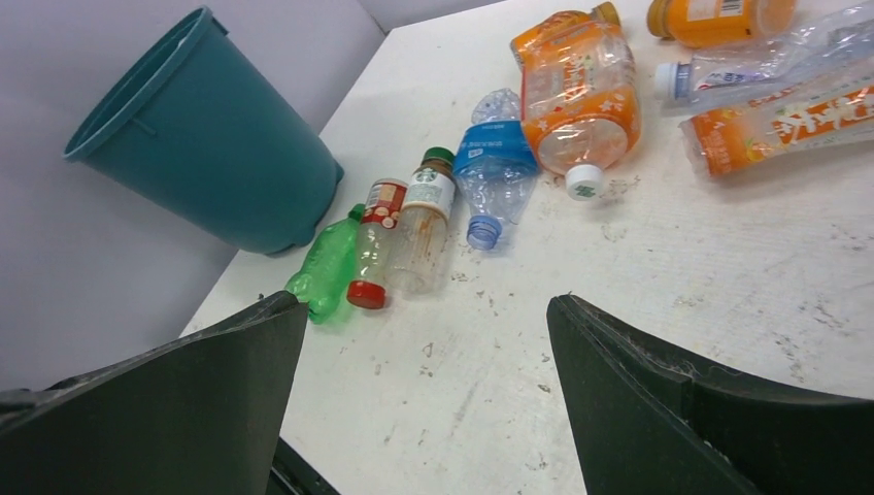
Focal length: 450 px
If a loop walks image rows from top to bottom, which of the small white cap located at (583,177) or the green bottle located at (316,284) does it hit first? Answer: the small white cap
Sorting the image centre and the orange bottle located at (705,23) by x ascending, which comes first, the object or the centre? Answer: the centre
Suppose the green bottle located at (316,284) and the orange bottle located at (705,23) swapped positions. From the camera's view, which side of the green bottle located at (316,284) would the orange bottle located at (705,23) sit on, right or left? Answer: left
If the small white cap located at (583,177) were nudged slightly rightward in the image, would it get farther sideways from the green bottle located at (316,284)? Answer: yes
